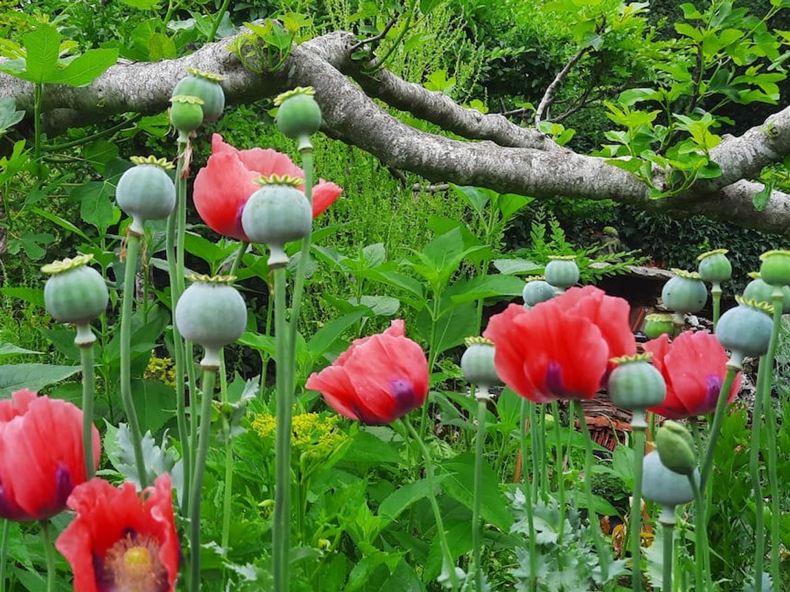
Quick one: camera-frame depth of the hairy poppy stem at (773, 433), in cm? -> about 72.7 centimetres
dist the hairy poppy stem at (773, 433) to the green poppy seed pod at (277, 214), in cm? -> about 45.2 centimetres
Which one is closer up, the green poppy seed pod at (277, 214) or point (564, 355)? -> the green poppy seed pod at (277, 214)
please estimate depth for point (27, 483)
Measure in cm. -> about 55.6 centimetres
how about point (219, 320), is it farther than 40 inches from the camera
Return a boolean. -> false
